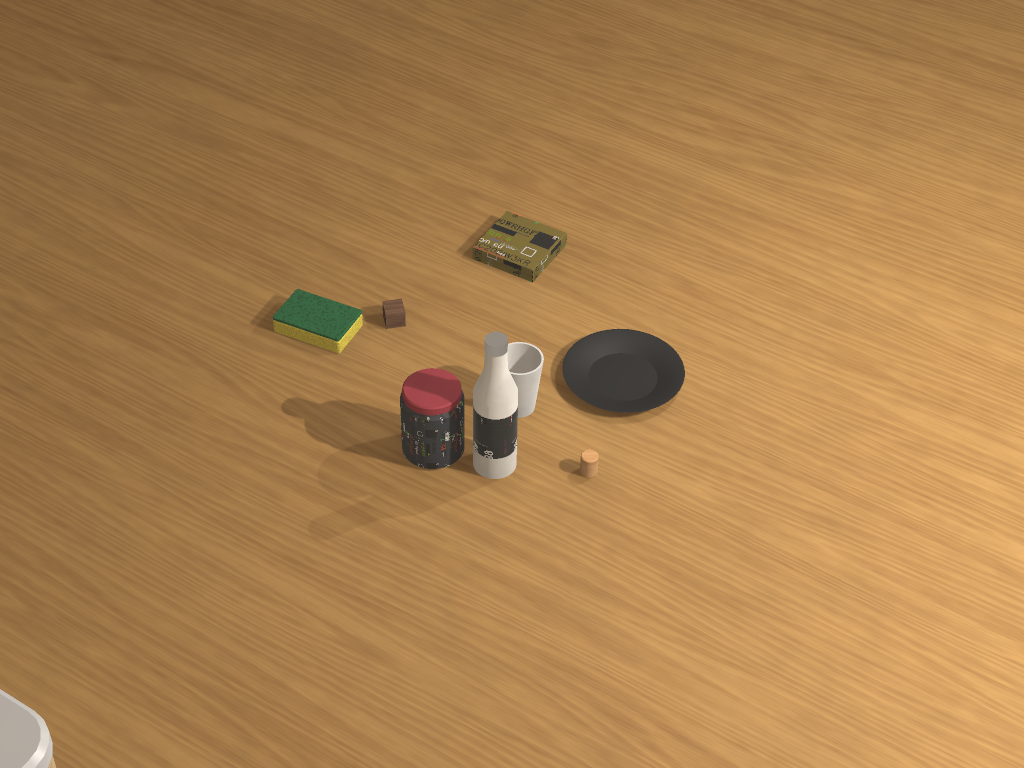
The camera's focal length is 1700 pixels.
- Can you tell me whether the point at (328, 106) or the bottle at (495, 412) is closer to the camera?
- The bottle at (495, 412) sits closer.
- depth of the plate at (623, 370) relative to the point at (161, 637), how much more
- 36cm more distance.
- What margin of depth does the sponge at (318, 320) have over the point at (842, 636)?
- Depth difference is 37cm.
- How far from the camera would you say the jar at (432, 418) is?
- Roughly 226cm.
- Measure how far the jar at (432, 418) and the sponge at (318, 320) are from each other.
- Just about 33cm.
- What's the z-distance of the point at (835, 503) from the camera?
- It's 230cm away.
- What is the distance between the camera and the point at (629, 379)?
- The camera is 246cm from the point at (629, 379).
